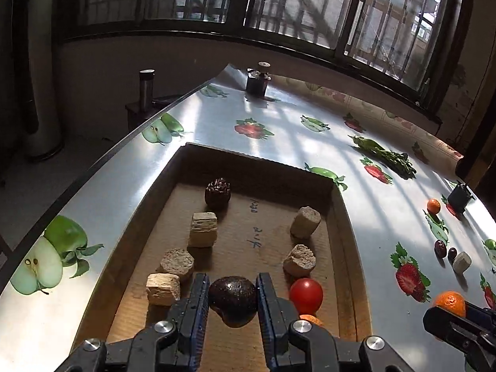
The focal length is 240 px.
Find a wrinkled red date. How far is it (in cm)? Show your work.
Pixel: (217, 192)
Edges: (217, 178), (217, 211)
Span in the image = 211 - 178 = 33 px
Actual span ≈ 3.5 cm
Depth = focal length * actual span / span in the image = 240 * 3.5 / 33 = 25.5 cm
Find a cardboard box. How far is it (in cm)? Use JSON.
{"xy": [346, 227], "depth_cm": 23.9}
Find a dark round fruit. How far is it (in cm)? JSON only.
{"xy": [233, 300], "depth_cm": 10.8}
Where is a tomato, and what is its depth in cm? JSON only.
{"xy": [306, 294], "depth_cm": 17.9}
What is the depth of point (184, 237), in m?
0.23
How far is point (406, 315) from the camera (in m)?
0.20
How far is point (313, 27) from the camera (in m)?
1.00
